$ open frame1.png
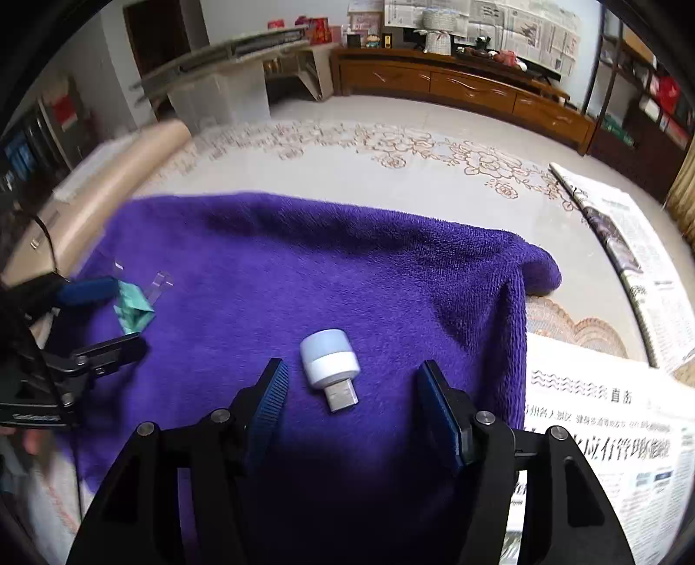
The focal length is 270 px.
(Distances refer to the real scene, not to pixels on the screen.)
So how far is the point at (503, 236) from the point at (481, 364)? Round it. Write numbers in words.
seven centimetres
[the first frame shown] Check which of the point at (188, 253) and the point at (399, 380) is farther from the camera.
the point at (188, 253)
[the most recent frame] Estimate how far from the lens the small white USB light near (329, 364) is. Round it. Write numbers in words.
eleven centimetres
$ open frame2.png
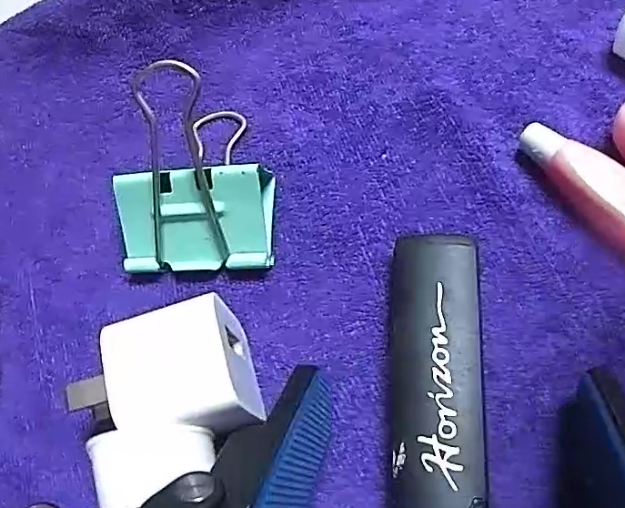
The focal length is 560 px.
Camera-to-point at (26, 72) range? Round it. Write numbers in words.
seventeen centimetres
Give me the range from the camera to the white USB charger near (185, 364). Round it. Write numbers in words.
eleven centimetres
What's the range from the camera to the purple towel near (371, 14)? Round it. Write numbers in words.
nineteen centimetres
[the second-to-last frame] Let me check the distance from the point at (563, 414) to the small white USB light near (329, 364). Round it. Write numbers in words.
fourteen centimetres
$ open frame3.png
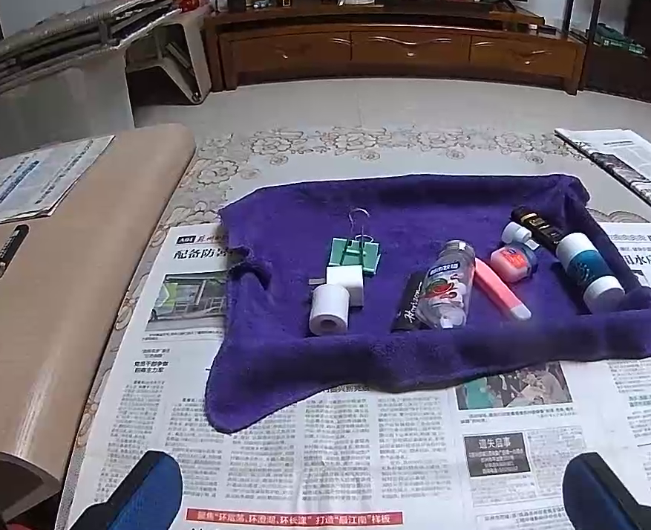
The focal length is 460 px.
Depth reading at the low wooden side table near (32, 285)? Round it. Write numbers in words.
thirty-six centimetres
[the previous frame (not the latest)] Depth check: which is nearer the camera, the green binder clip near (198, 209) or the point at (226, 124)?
the green binder clip near (198, 209)
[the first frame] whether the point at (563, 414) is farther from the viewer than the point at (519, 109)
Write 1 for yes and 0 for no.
0
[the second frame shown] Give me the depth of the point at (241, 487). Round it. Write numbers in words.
nine centimetres
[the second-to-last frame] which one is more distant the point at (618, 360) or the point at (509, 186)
the point at (509, 186)
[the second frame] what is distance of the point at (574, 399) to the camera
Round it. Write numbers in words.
twelve centimetres
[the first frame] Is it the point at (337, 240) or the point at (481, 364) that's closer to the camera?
the point at (481, 364)
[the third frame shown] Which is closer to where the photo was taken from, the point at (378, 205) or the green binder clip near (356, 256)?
the green binder clip near (356, 256)
